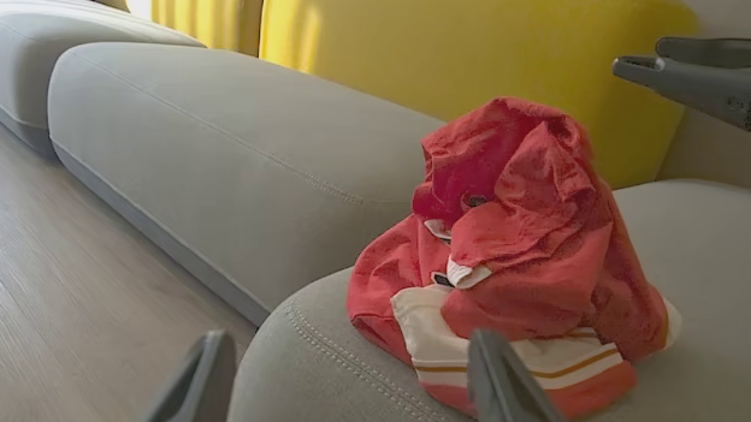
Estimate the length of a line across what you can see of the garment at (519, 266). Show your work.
Actual size ≈ 19.9 cm
Endpoints: (368, 337), (620, 219)
Size in pixels = √((620 − 368)² + (337 − 219)²) = 278 px
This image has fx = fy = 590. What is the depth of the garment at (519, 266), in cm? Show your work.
Depth = focal length × actual size / size in pixels = 590 × 19.9 / 278 = 42.2 cm
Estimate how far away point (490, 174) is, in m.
0.44
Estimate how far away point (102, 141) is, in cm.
125.6
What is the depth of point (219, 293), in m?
1.09
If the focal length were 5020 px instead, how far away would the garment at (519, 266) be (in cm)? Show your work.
Depth = focal length × actual size / size in pixels = 5020 × 19.9 / 278 = 359.3 cm
